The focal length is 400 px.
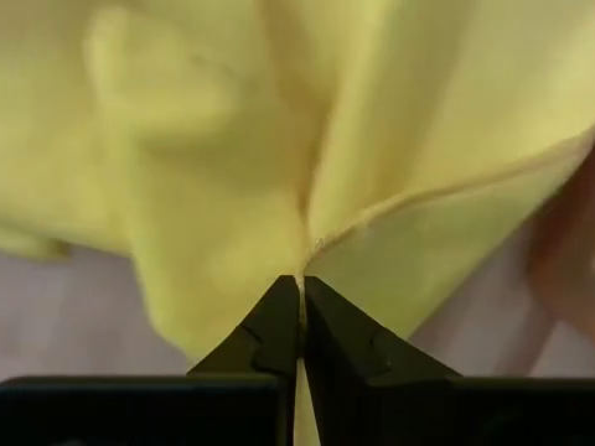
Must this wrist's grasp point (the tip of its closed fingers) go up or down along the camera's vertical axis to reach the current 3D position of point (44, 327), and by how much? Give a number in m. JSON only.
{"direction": "down", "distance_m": 0.027}

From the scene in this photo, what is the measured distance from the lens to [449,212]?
0.15 m

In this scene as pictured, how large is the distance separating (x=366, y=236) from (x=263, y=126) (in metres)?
0.06

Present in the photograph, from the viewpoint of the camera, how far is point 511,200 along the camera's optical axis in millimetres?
156

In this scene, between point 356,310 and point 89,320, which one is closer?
point 356,310

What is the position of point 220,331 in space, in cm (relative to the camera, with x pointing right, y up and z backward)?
(-3.2, -4.5, -16.4)

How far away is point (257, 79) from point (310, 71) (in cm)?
2.2

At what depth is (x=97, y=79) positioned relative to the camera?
0.15m

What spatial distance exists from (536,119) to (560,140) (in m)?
0.01

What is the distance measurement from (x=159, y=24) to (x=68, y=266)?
10.9 cm

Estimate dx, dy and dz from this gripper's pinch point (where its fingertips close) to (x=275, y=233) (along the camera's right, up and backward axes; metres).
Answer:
(-0.011, 0.016, -0.054)

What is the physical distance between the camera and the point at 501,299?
191mm

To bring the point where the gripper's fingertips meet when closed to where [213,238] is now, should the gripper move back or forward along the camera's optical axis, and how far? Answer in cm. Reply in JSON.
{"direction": "forward", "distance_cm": 5.1}

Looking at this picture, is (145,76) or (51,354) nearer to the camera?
(145,76)

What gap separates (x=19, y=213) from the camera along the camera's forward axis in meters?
0.15

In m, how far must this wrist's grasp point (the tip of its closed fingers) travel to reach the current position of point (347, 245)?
0.04

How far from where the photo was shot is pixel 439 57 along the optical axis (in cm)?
16.1

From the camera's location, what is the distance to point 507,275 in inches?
7.45

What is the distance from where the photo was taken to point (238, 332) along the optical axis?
71mm

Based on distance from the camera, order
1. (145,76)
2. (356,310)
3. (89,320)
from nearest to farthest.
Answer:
(356,310) < (145,76) < (89,320)

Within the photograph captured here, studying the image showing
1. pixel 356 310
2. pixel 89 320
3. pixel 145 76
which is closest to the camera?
pixel 356 310

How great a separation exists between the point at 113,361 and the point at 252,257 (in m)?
0.08

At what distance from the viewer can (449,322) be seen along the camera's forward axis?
0.19 meters

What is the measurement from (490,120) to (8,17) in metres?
0.20

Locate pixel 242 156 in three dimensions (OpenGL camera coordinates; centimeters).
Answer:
(-2.2, 2.6, -15.9)

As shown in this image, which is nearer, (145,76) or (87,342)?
(145,76)

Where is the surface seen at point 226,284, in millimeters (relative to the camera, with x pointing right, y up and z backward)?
(-29, -25, -162)
